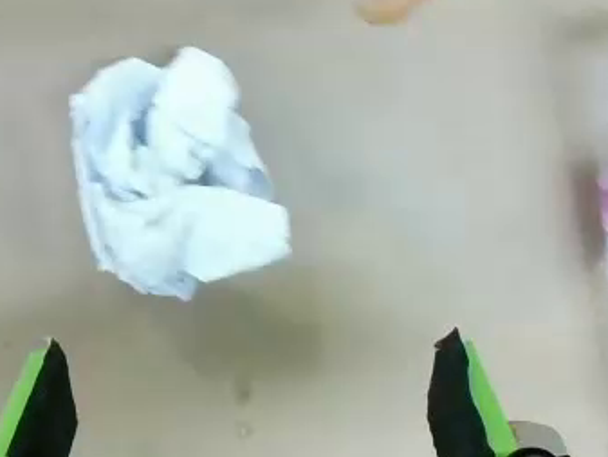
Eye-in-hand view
Judging by eye, the point at (239, 315) is 19.1 cm from the camera.
Of the two, the point at (65, 448) and the point at (293, 434), the one nearest the camera is the point at (65, 448).
Between the point at (139, 298) and the point at (590, 235), the nearer to the camera turns out to be the point at (139, 298).
The vector from the point at (239, 315) to the point at (293, 434) has a length of 4.4 cm.
